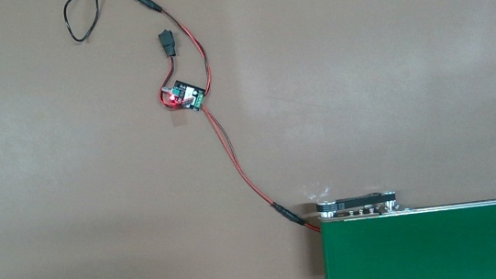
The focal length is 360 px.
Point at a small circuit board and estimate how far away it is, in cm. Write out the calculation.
Position in the image: (187, 94)
Edge pixels: (170, 90), (202, 100)
Apparent span = √((202 - 170)² + (100 - 90)²) = 34 px
Physical span ≈ 5.1 cm
Depth = focal length × physical span / apparent span = 360 × 5.1 / 34 = 54.0 cm
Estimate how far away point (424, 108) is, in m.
0.549
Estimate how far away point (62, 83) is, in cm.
55.9
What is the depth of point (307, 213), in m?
0.564
